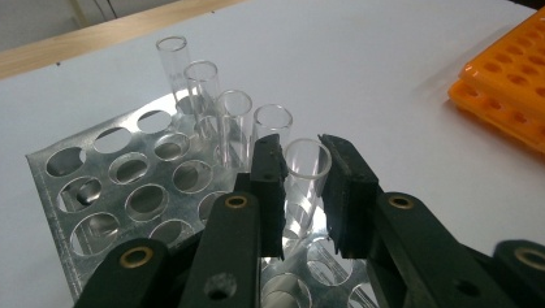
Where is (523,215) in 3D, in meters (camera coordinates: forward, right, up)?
(0.211, 0.188, -0.046)

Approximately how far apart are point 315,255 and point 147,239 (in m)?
0.058

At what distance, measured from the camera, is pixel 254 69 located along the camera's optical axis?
311mm

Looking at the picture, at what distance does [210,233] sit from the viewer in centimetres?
6.1

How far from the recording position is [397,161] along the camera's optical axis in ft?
0.783

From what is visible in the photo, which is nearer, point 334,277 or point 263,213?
point 263,213

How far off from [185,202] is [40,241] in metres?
0.133

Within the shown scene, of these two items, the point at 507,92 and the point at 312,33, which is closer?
the point at 507,92

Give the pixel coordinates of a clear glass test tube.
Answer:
[306,169]

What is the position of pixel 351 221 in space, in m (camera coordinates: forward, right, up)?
(0.079, 0.022, -0.019)

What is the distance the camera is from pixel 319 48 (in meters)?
0.342

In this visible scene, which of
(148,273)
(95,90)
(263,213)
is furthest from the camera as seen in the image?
(95,90)

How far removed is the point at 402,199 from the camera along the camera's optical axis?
2.87 inches

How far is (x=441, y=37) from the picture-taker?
1.208 feet

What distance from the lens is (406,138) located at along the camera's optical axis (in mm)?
255

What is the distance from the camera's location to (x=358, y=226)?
0.080 meters

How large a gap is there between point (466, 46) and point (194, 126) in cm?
37.3

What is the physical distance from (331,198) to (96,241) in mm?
98
